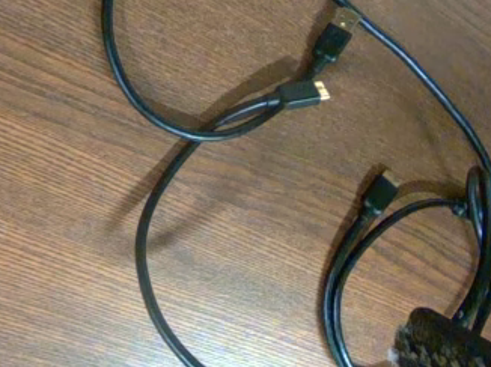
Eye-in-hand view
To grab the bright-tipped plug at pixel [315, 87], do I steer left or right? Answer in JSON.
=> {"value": "right"}
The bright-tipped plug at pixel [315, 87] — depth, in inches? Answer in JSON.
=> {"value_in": 11.1}
